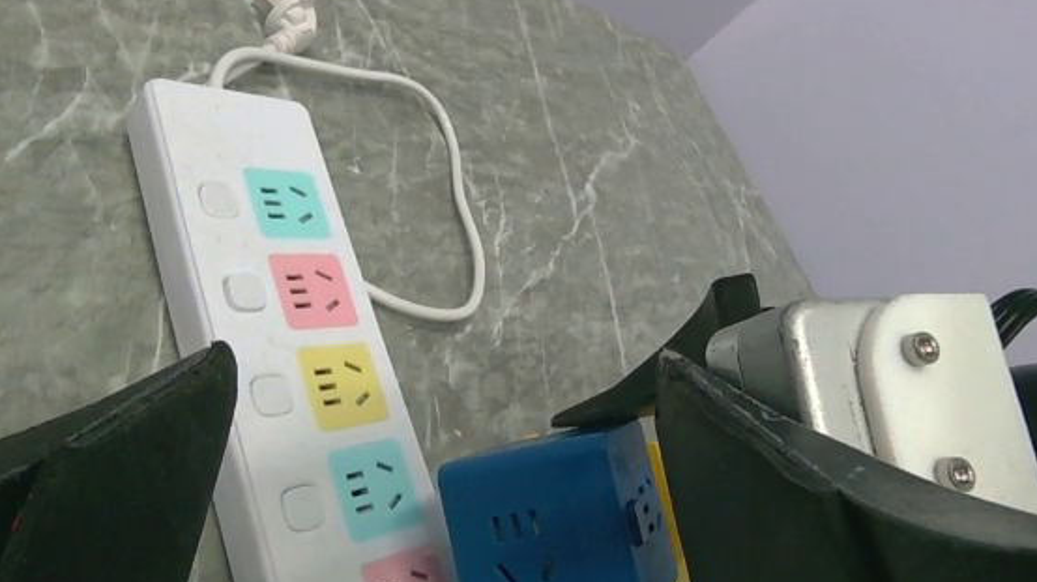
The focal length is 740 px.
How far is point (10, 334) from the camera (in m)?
0.250
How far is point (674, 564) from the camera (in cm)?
25.9
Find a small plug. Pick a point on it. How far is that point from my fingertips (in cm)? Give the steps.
Where the fingertips would meet: pixel (443, 369), depth ≈ 14.9 cm
Small plug: pixel (279, 10), depth ≈ 40.3 cm
Ahead = object depth - fingertip depth = 40.3 - 14.9 = 25.4 cm
Right of the fingertips ≈ -10.1 cm
Down from the fingertips ≈ -16.8 cm
Total distance = √(ahead² + right² + down²) = √(25.4² + (-10.1)² + (-16.8)²) = 32.1 cm
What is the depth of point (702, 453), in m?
0.119
